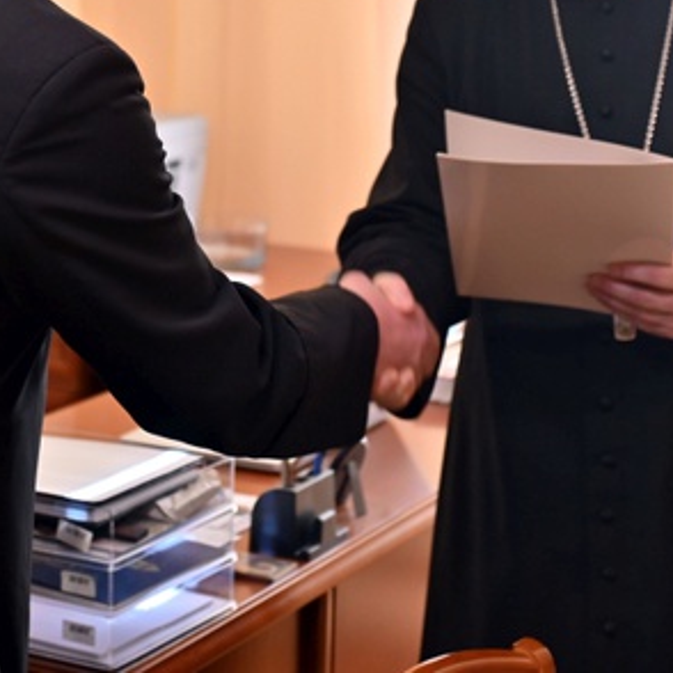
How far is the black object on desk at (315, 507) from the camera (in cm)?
252.9
